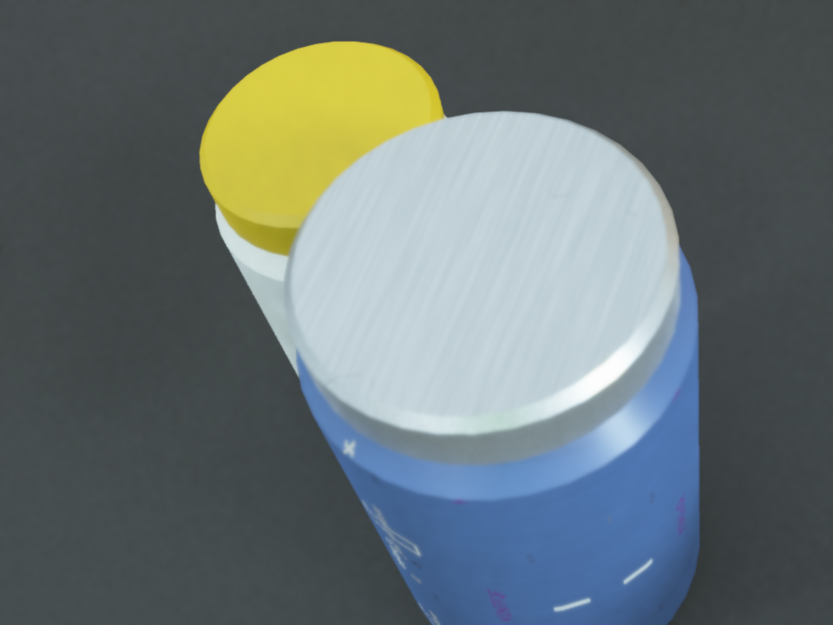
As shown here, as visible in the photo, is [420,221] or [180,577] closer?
[420,221]

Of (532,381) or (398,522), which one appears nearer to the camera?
(532,381)

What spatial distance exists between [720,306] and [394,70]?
0.404 ft

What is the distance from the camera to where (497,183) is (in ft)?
0.68

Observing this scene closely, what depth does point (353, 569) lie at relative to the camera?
30.8 cm

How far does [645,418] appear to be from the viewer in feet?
0.65

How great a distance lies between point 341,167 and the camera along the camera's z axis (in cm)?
25.7

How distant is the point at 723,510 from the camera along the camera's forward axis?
29.6cm

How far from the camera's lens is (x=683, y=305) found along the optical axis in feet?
0.68

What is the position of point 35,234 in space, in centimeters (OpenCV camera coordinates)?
(-13.3, -2.7, 40.3)

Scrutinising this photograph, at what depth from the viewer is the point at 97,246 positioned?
39.4cm

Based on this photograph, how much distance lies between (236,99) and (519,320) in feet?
0.38

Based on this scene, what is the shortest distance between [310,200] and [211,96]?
0.19 m

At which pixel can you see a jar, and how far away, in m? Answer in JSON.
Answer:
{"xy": [508, 369], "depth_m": 0.186}

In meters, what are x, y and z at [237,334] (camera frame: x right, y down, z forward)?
(-0.056, 0.007, 0.360)

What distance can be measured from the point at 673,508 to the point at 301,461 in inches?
5.07

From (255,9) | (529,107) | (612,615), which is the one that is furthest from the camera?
(255,9)

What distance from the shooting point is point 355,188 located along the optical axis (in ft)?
0.70
